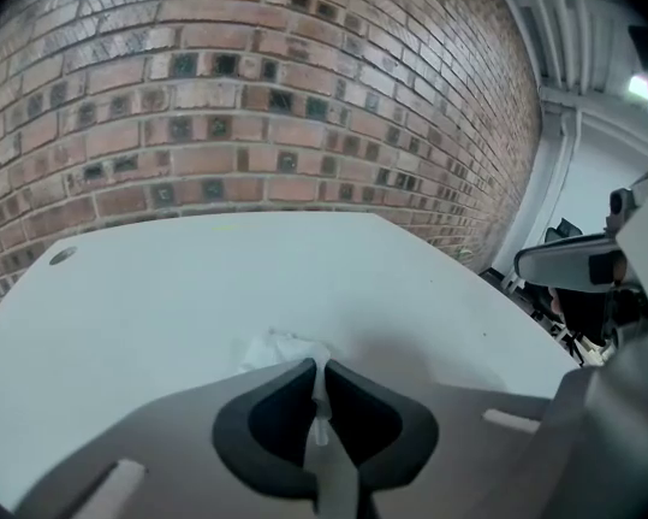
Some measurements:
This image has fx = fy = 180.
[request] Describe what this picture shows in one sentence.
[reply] A gripper with black fingers holds a crumpled white piece of material over a white table, with a brick wall behind it and part of some grey equipment on the right.
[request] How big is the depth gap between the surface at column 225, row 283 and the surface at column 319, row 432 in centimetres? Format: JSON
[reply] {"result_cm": 8}
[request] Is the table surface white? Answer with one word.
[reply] Yes
